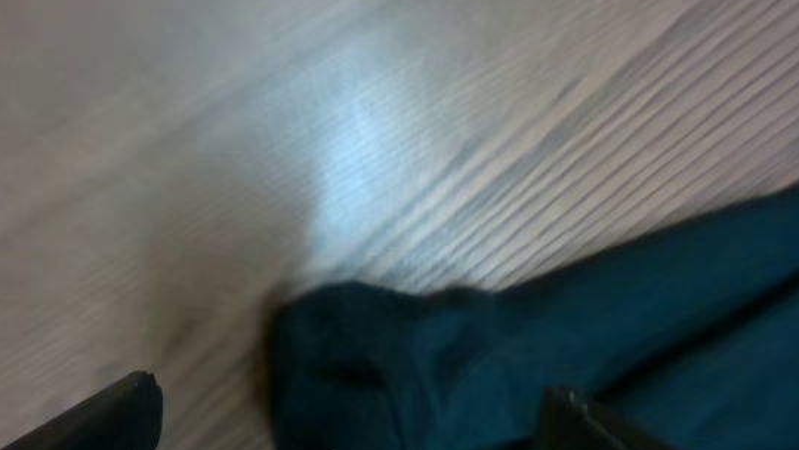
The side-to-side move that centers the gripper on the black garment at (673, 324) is nineteen centimetres right.
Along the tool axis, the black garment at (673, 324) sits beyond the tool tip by fifteen centimetres.
